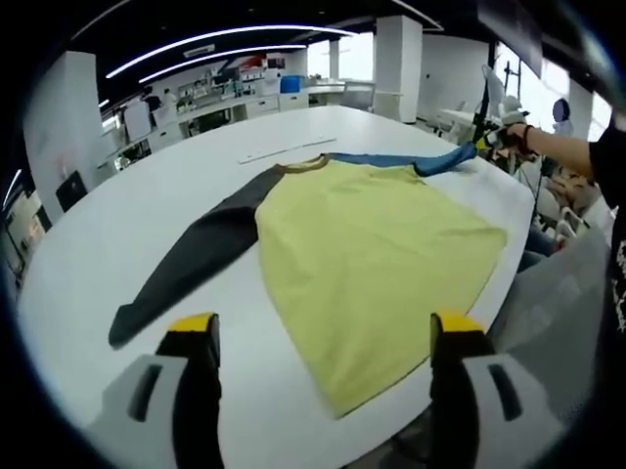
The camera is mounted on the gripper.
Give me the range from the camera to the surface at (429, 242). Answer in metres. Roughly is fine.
0.27
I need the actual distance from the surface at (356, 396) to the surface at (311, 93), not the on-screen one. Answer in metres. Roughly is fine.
2.85
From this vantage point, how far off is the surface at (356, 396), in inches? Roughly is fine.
5
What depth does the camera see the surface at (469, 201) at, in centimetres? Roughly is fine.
35
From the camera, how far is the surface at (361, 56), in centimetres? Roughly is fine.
403
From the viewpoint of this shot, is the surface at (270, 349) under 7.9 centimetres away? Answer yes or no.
no
